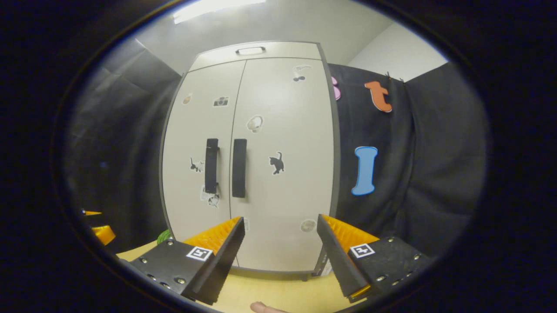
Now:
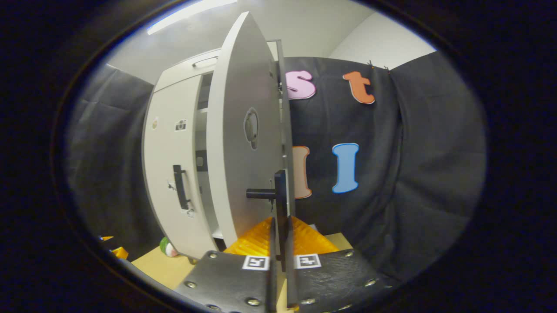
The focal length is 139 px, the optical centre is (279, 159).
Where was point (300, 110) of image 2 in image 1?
hidden
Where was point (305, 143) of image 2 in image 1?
hidden
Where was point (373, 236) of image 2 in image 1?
hidden
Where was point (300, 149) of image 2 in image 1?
hidden
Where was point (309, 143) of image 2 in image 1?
hidden
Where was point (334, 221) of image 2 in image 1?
hidden
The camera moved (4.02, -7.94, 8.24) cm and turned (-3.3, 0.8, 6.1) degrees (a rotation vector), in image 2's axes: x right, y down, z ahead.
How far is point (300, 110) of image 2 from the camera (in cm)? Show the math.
Same point in image 1: hidden, so can't triangulate
Estimated depth ≈ 69.9 cm
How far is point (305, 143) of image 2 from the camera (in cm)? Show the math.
Same point in image 1: hidden, so can't triangulate
Estimated depth ≈ 71.5 cm
